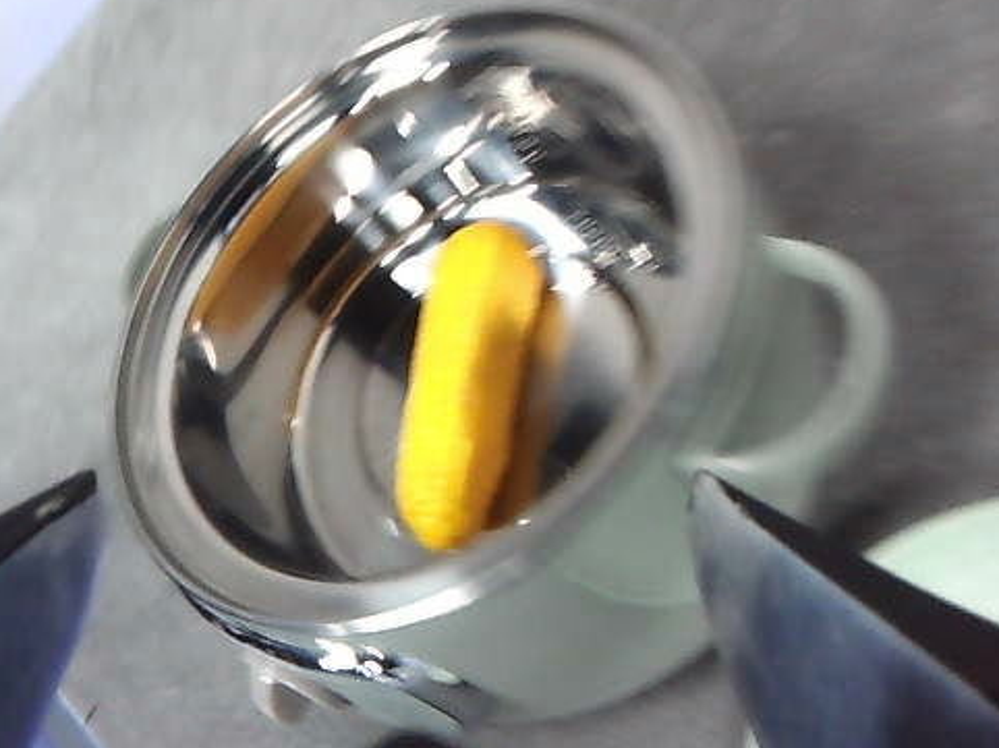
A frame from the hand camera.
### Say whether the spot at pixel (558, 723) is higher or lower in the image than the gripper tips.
Lower.

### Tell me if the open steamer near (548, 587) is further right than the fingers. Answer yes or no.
Yes.

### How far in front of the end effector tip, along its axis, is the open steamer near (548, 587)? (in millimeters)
85

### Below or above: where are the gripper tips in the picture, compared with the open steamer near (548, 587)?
Above.

